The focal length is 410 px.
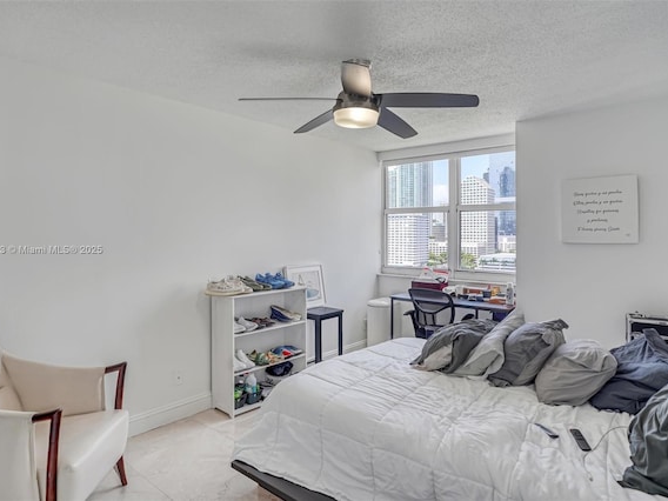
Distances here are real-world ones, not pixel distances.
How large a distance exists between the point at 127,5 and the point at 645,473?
109 inches

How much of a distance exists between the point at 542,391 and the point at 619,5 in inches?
73.1

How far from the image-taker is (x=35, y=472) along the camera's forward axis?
174cm

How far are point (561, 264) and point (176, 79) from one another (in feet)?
11.5

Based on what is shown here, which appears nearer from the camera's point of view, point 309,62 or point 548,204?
point 309,62

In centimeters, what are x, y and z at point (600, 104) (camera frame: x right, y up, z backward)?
(217, 120, -340)

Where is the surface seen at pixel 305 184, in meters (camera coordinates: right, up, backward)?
(-0.31, 0.70, -4.34)

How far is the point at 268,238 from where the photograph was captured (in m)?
3.98

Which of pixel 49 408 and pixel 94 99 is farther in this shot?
pixel 94 99

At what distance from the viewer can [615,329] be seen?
3.50 meters

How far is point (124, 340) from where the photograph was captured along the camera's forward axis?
295cm

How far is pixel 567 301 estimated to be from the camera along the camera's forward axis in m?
3.73

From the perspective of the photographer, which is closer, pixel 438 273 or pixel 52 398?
pixel 52 398

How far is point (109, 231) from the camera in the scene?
113 inches

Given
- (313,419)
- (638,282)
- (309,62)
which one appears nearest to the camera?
(313,419)

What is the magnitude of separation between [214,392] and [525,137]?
362cm

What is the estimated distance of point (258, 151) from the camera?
151 inches

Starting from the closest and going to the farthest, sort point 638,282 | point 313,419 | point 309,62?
point 313,419
point 309,62
point 638,282

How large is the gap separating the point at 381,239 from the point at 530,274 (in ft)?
6.71

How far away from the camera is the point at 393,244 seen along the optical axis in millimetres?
5465

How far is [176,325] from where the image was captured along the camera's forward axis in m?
3.27

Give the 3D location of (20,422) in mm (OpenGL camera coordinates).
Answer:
(-1323, -727, -1720)

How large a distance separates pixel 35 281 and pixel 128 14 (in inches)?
66.8
